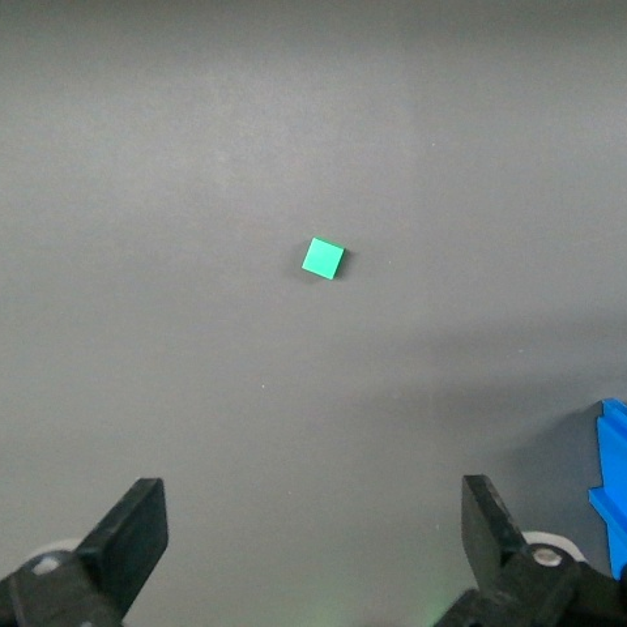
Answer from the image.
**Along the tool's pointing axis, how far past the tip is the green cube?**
39.2cm

